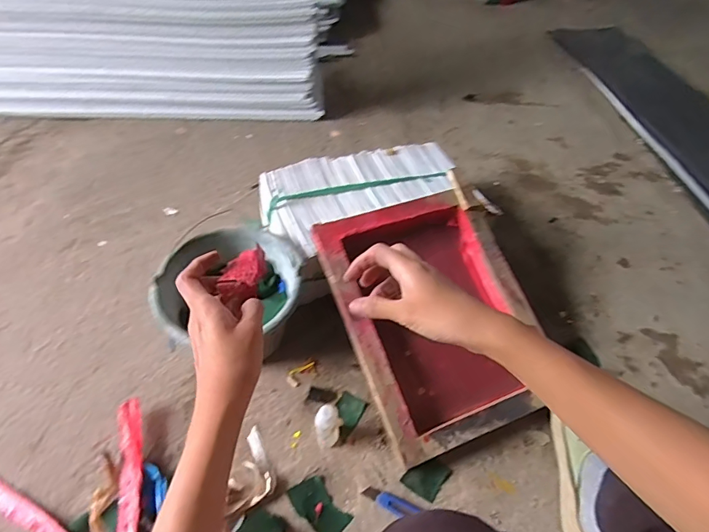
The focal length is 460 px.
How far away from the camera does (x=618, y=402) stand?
28.6 centimetres

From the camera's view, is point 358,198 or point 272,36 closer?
point 358,198

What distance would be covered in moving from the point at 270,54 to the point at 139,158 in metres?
0.457

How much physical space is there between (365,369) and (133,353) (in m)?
0.445

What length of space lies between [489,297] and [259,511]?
516 millimetres

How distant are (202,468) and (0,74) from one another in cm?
158.7

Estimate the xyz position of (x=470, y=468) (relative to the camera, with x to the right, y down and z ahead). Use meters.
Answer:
(0.178, 0.313, 0.704)

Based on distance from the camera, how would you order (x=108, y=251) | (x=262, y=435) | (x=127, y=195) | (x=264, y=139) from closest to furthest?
(x=262, y=435) → (x=108, y=251) → (x=127, y=195) → (x=264, y=139)

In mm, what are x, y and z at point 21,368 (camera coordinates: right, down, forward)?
(-591, 182, 809)

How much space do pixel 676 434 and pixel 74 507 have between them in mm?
755

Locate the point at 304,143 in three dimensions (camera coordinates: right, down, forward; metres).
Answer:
(-0.143, -0.347, 1.293)

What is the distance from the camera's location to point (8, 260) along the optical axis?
0.981m

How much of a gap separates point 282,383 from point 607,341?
614mm

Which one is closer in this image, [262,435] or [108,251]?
[262,435]

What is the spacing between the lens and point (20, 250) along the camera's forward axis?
1003mm

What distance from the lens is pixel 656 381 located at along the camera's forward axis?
2.666 ft

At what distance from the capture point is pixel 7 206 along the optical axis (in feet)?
3.610

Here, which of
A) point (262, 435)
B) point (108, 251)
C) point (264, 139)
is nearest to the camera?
point (262, 435)

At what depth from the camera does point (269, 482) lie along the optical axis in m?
0.682

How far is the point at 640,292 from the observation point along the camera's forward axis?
3.286 feet

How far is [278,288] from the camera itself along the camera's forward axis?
84.0cm

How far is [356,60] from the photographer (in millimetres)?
1570
